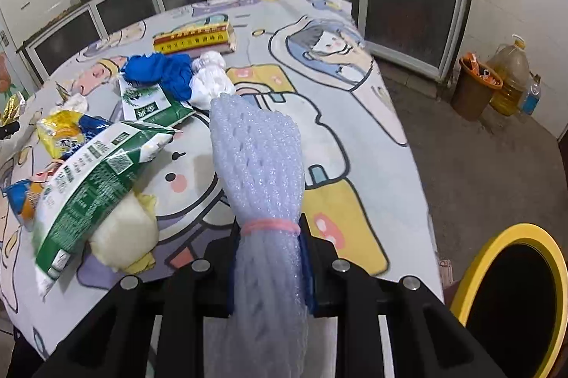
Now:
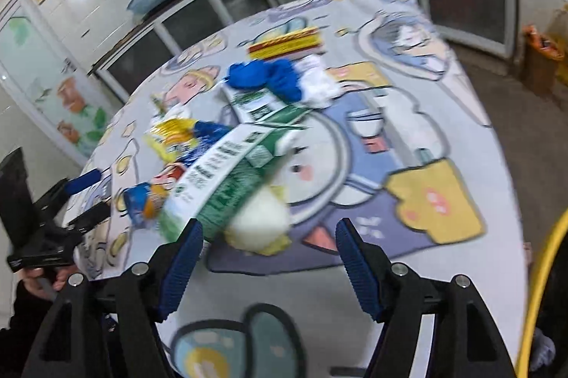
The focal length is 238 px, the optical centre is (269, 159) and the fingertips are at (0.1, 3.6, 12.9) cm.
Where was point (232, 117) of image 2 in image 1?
[121, 113]
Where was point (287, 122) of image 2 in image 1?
[167, 124]
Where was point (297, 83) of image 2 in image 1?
[190, 81]
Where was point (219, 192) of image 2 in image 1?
[76, 199]
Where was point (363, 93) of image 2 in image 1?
[260, 97]
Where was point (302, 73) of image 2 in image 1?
[197, 70]
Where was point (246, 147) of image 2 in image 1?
[109, 150]
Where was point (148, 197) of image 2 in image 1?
[27, 197]
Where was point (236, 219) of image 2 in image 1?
[98, 230]
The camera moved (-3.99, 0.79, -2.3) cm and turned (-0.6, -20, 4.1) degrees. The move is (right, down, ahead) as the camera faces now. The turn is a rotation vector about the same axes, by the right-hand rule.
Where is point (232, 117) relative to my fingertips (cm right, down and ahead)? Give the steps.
Match in image 1: (121, 113)
Lens distortion: too large to triangulate
Estimated depth ≈ 33.9 cm
Right of the camera ≈ -5.5 cm
Down from the camera ≈ -6.1 cm
From the fingertips = (right, down, depth) - fingertips = (-5.5, -6.1, 33.9) - (0.1, 3.6, 12.9) = (-5.6, -9.7, 21.0) cm
Between the fingers? no
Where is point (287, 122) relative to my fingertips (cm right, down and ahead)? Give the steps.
Match in image 1: (167, 124)
Lens distortion: too large to triangulate
Estimated depth ≈ 26.2 cm
Right of the camera ≈ 1.9 cm
Down from the camera ≈ -4.2 cm
From the fingertips = (right, down, depth) - fingertips = (1.9, -4.2, 26.2) - (0.1, 3.6, 12.9) = (1.8, -7.8, 13.3) cm
Between the fingers? no
